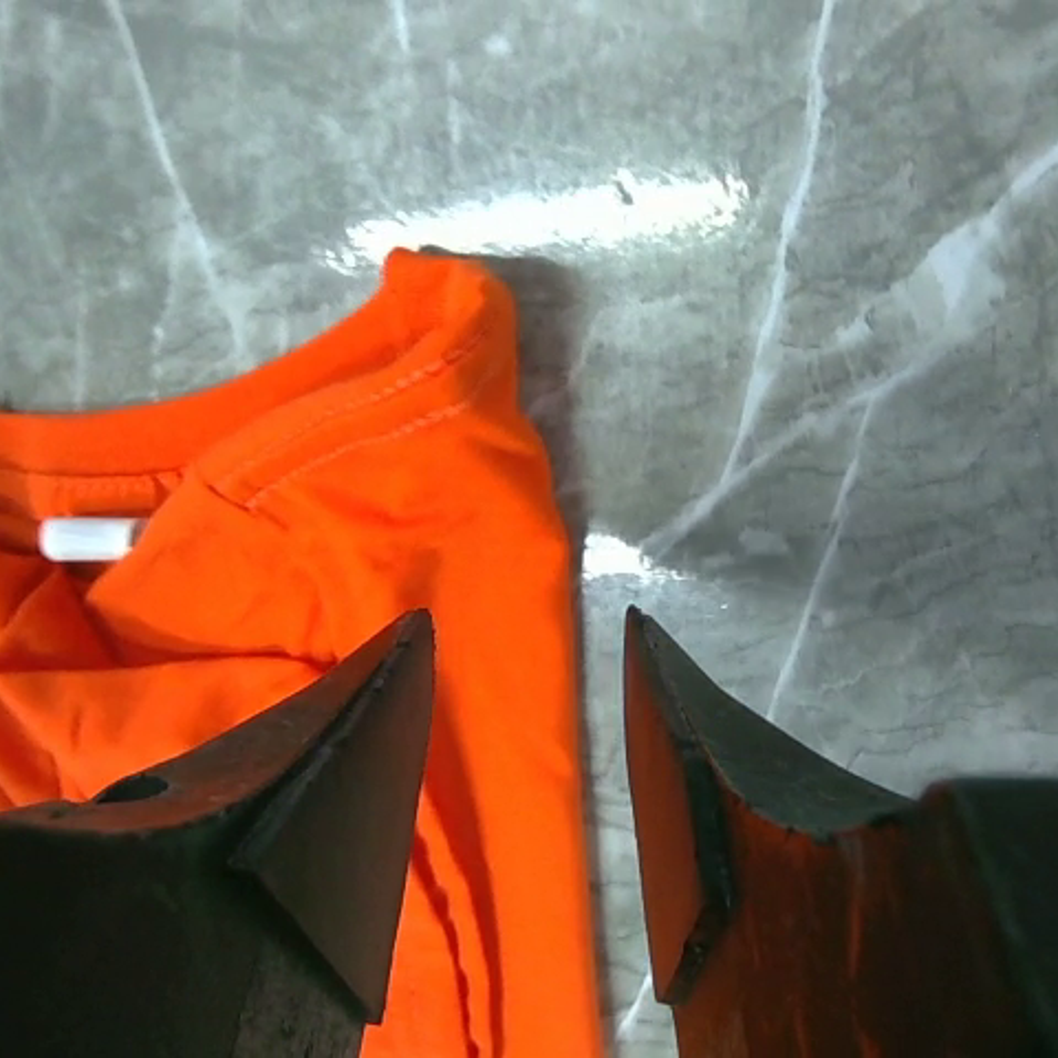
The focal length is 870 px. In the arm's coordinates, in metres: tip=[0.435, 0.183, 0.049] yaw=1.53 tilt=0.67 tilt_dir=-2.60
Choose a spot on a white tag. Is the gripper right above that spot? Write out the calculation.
White tag: pixel (65, 538)
Going straight down, the gripper lands at: (593, 570)
Offset right in the image ≈ -0.125 m
Offset up in the image ≈ -0.004 m
Image right, in the arm's axes = (cos(yaw), sin(yaw)) = (cos(1.53), sin(1.53)) = (0.041, 0.999)
Image up, in the arm's axes = (-sin(yaw), cos(yaw)) = (-0.999, 0.041)
Move = offset right · image right + offset up · image up = -0.125 · (0.041, 0.999) + (-0.004) · (-0.999, 0.041) = (-0.001, -0.125) m
New position = tip + move = (0.435, 0.183) + (-0.001, -0.125) = (0.434, 0.058) m
Distance to move = √((-0.001)² + (-0.125)²) = 0.125 m
Lined up (within 0.02 m)? 0.125 ≥ 0.02, so no
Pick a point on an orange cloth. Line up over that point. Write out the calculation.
Orange cloth: pixel (358, 483)
Going straight down, the gripper lands at: (593, 570)
Offset right in the image ≈ -0.043 m
Offset up in the image ≈ 0.018 m
Image right, in the arm's axes = (cos(yaw), sin(yaw)) = (cos(1.53), sin(1.53)) = (0.041, 0.999)
Image up, in the arm's axes = (-sin(yaw), cos(yaw)) = (-0.999, 0.041)
Move = offset right · image right + offset up · image up = -0.043 · (0.041, 0.999) + 0.018 · (-0.999, 0.041) = (-0.020, -0.042) m
New position = tip + move = (0.435, 0.183) + (-0.020, -0.042) = (0.415, 0.141) m
Distance to move = √((-0.020)² + (-0.042)²) = 0.047 m
Already lined up (within 0.02 m)? 0.047 ≥ 0.02, so no
